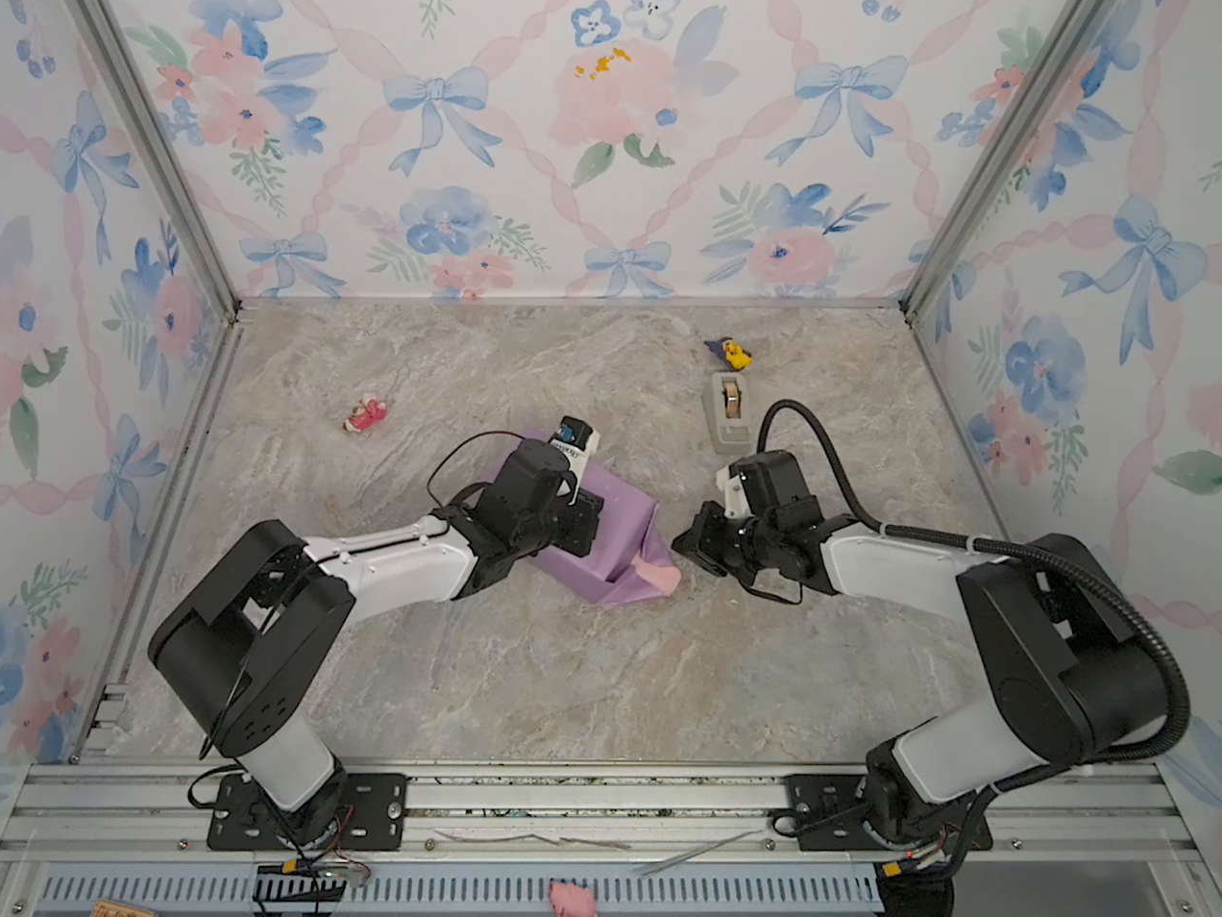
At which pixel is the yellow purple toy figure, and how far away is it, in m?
(737, 358), 1.145 m
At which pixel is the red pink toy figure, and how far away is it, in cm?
(371, 410), 106.6 cm
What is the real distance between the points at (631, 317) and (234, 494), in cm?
68.6
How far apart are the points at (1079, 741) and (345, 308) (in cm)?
109.6
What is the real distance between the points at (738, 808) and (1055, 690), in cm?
42.9
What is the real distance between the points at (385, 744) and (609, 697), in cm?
25.9
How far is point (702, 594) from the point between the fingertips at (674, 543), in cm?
7.2
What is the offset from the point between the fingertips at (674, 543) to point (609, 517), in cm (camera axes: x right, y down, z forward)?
-9.1, -4.3, -4.3
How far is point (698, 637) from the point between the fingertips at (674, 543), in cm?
12.0
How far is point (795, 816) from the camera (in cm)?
75.3
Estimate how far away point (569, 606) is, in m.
0.904
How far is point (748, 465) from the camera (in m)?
0.782
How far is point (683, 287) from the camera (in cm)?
128.1
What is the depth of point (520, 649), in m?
0.869
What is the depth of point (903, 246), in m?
1.213
